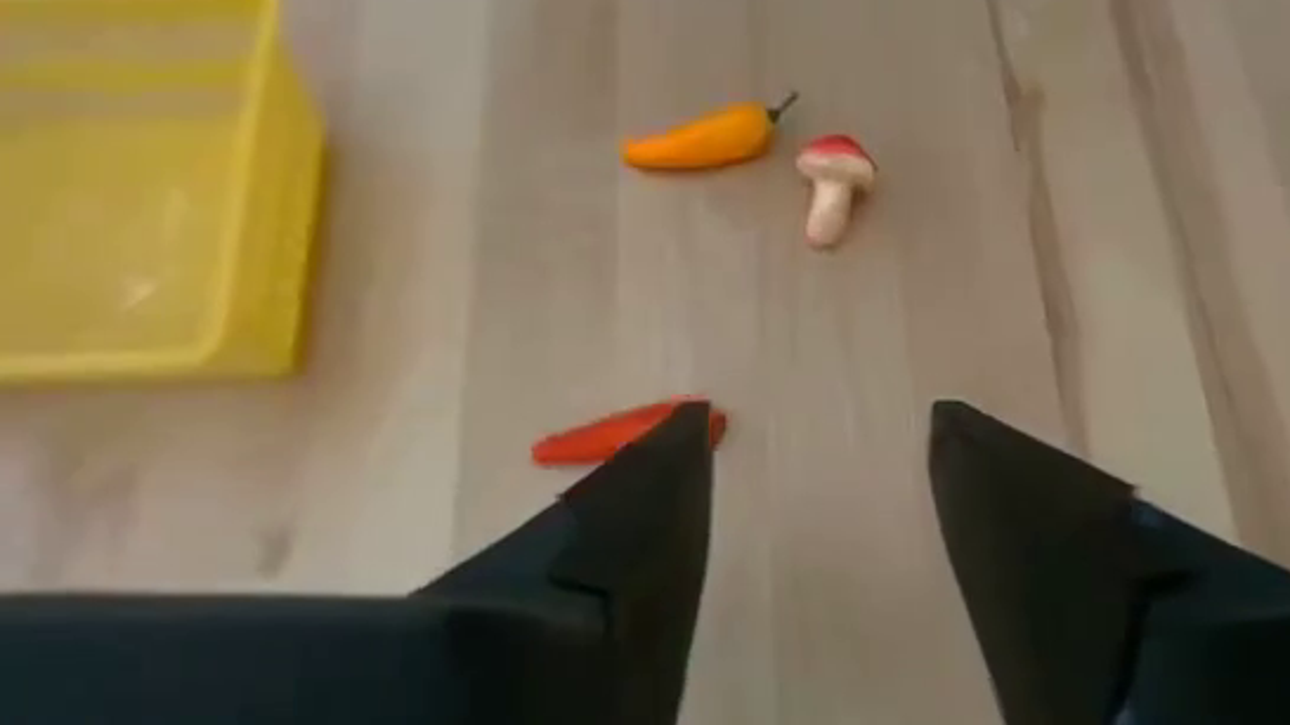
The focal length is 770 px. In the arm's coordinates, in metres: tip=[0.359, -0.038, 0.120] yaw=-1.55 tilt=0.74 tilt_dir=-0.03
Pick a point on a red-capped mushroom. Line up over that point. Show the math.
Red-capped mushroom: pixel (837, 168)
Going straight down, the gripper lands at: (769, 544)
Gap right in the image: about 0.021 m
Gap up in the image: about 0.113 m
Image right, in the arm's axes = (cos(yaw), sin(yaw)) = (cos(-1.55), sin(-1.55)) = (0.021, -1.000)
Image up, in the arm's axes = (-sin(yaw), cos(yaw)) = (1.000, 0.021)
Move = gap right * image right + gap up * image up = 0.021 * (0.021, -1.000) + 0.113 * (1.000, 0.021) = (0.113, -0.019) m
Goal = tip + move = (0.359, -0.038) + (0.113, -0.019) = (0.472, -0.057) m
Distance to move = sqrt(0.113^2 + (-0.019)^2) = 0.115 m
Lined up before moving (within 0.02 m)? 0.115 >= 0.02, so no
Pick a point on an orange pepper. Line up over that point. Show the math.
Orange pepper: pixel (724, 140)
Going straight down, the gripper lands at: (769, 544)
Gap right in the image: about -0.015 m
Gap up in the image: about 0.128 m
Image right, in the arm's axes = (cos(yaw), sin(yaw)) = (cos(-1.55), sin(-1.55)) = (0.021, -1.000)
Image up, in the arm's axes = (-sin(yaw), cos(yaw)) = (1.000, 0.021)
Move = gap right * image right + gap up * image up = -0.015 * (0.021, -1.000) + 0.128 * (1.000, 0.021) = (0.128, 0.018) m
Goal = tip + move = (0.359, -0.038) + (0.128, 0.018) = (0.487, -0.020) m
Distance to move = sqrt(0.128^2 + 0.018^2) = 0.129 m
Lined up before moving (within 0.02 m)? 0.129 >= 0.02, so no
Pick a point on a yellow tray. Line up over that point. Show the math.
Yellow tray: pixel (157, 121)
Going straight down, the gripper lands at: (769, 544)
Gap right in the image: about -0.205 m
Gap up in the image: about 0.134 m
Image right, in the arm's axes = (cos(yaw), sin(yaw)) = (cos(-1.55), sin(-1.55)) = (0.021, -1.000)
Image up, in the arm's axes = (-sin(yaw), cos(yaw)) = (1.000, 0.021)
Move = gap right * image right + gap up * image up = -0.205 * (0.021, -1.000) + 0.134 * (1.000, 0.021) = (0.130, 0.208) m
Goal = tip + move = (0.359, -0.038) + (0.130, 0.208) = (0.489, 0.170) m
Distance to move = sqrt(0.130^2 + 0.208^2) = 0.245 m
Lined up before moving (within 0.02 m)? 0.245 >= 0.02, so no
